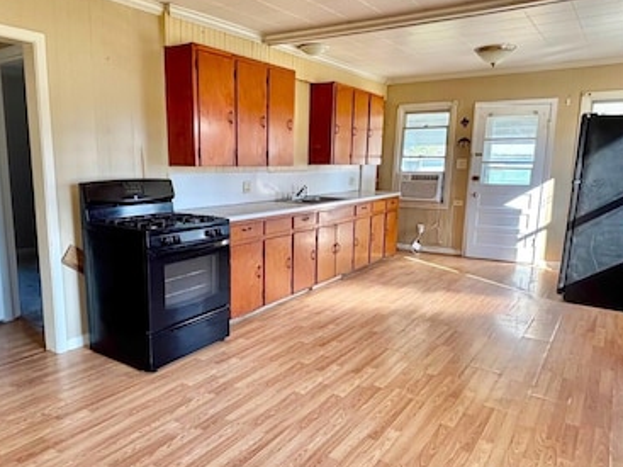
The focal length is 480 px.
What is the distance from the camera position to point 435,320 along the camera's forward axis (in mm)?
4276

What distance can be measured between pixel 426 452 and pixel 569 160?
5125mm

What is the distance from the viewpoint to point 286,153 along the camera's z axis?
487 cm

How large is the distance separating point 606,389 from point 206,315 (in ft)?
8.52

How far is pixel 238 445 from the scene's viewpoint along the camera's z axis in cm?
229

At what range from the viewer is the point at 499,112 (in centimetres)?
660

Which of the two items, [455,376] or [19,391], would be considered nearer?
[19,391]

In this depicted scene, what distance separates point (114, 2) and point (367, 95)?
3666 millimetres

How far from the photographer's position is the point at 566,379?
126 inches

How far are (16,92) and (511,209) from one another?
7028mm

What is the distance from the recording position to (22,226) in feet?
22.6

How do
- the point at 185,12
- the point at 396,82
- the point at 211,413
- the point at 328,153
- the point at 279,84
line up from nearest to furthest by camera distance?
1. the point at 211,413
2. the point at 185,12
3. the point at 279,84
4. the point at 328,153
5. the point at 396,82

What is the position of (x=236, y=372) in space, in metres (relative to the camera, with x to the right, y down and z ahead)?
(-0.50, 0.91, 3.08)

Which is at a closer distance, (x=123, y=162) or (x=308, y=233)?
(x=123, y=162)

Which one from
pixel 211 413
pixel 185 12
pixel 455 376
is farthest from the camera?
pixel 185 12

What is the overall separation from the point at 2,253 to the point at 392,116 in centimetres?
555

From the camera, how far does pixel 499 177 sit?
6.69m

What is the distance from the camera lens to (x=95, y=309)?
3.29 metres

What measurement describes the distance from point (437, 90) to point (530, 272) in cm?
279

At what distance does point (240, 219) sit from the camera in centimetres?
379

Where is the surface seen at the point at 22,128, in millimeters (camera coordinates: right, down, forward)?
(-4163, -1508, 6581)

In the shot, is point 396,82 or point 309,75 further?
point 396,82

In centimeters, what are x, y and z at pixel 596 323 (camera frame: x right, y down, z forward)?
(239, 77, 433)
